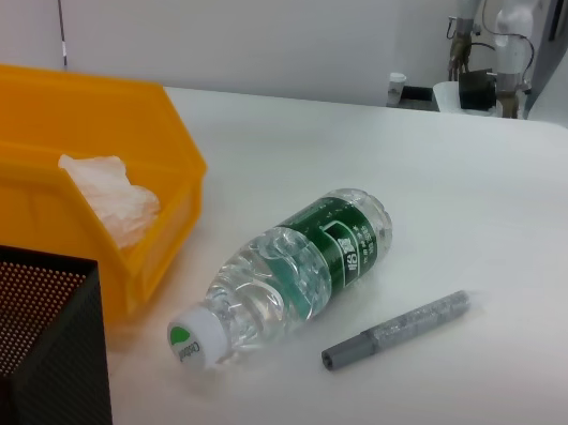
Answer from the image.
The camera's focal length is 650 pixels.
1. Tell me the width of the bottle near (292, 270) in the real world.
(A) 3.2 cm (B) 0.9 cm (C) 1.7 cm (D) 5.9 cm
D
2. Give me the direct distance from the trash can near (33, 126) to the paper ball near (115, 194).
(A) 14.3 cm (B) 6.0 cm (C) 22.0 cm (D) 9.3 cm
D
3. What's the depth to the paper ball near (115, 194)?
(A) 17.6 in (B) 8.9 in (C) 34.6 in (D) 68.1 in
A
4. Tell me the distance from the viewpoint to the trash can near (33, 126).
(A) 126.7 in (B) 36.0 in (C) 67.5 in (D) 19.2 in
D
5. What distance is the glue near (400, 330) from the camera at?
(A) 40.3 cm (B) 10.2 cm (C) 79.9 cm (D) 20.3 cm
A
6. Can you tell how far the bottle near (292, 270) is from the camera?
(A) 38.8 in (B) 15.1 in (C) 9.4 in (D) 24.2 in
B
